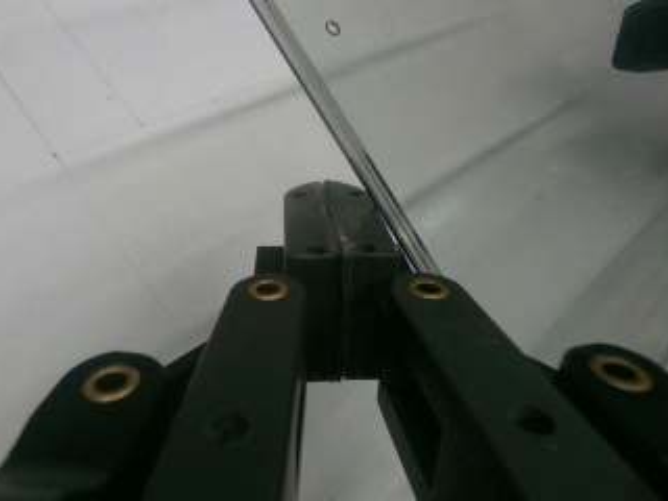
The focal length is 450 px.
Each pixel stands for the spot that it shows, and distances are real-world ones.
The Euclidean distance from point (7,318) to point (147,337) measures 36 mm.
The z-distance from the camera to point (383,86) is 217 mm.
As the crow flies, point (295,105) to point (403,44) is 88 mm.
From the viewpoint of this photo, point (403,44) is 240 mm away.
